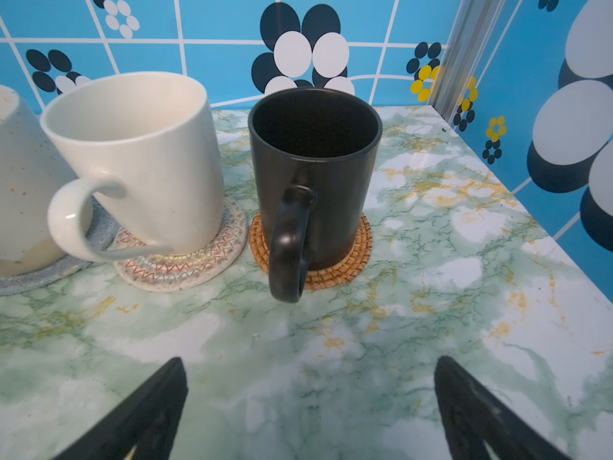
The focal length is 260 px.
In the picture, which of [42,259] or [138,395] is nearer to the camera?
[138,395]

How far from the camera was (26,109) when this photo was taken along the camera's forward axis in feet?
0.50

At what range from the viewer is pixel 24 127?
14.7cm

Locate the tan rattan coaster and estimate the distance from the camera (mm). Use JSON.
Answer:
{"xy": [335, 271], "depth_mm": 203}

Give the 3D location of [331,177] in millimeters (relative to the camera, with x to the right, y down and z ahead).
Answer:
(14, -26, 138)

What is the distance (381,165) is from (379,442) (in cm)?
25.1

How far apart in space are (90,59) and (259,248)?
0.38 meters

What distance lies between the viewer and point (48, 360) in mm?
158

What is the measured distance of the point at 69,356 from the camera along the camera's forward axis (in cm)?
16.0

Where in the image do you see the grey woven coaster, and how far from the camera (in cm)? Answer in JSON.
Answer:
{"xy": [29, 275], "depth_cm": 18.6}

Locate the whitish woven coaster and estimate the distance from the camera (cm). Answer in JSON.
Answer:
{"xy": [179, 267], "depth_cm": 19.7}

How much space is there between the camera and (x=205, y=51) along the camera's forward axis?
0.36 meters

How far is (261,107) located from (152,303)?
0.489 ft

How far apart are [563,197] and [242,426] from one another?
385 mm

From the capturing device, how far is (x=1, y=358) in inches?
6.20

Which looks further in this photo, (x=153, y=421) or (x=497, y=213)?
(x=497, y=213)

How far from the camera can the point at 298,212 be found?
0.430 ft

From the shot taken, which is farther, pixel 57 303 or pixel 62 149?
pixel 57 303

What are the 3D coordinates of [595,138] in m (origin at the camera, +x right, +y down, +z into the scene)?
(0.293, -0.086, 0.262)

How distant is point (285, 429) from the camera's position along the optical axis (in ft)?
0.47
